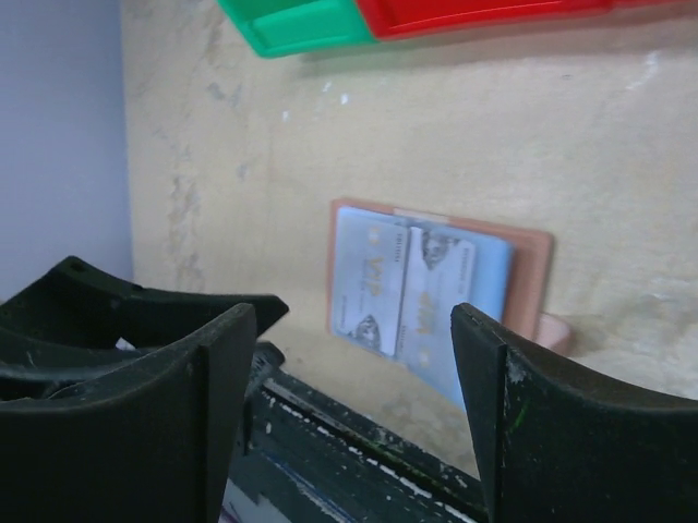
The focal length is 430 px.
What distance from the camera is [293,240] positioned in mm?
360

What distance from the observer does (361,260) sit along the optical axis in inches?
11.37

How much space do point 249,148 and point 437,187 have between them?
0.702ft

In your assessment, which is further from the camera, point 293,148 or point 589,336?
point 293,148

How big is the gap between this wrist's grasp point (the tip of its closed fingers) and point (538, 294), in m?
0.12

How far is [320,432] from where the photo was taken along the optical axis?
0.36 metres

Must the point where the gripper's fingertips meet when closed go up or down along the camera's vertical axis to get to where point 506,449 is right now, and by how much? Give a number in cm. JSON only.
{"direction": "down", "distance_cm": 2.7}

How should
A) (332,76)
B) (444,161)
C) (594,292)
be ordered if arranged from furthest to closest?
(332,76) → (444,161) → (594,292)

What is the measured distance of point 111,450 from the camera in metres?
0.06

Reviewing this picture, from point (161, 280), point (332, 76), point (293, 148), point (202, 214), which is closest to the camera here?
point (332, 76)

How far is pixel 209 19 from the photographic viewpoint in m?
0.42

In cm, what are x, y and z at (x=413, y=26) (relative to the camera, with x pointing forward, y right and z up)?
(21.4, 2.9, 12.1)

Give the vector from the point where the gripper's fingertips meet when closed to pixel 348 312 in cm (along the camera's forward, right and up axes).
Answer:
(15.7, -0.4, -1.6)

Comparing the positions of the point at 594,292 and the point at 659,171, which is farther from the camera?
the point at 594,292

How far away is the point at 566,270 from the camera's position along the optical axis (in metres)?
0.20

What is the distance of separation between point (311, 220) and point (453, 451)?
19.5 centimetres

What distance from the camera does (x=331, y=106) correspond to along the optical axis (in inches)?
12.24

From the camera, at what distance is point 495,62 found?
0.720 ft

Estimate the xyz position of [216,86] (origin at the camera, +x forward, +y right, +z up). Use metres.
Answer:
(0.427, -0.140, 0.182)

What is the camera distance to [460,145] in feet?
0.79

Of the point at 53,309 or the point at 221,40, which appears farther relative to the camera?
the point at 221,40

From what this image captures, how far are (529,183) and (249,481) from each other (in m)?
0.41

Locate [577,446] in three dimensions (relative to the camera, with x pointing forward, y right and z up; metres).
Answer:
(0.067, 0.035, -0.028)

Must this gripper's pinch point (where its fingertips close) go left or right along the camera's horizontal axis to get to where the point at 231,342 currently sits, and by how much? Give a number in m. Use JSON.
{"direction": "left", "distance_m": 0.035}

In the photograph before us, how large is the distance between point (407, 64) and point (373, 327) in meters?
0.17

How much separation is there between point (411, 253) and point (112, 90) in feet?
1.98

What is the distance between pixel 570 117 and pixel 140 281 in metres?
0.64
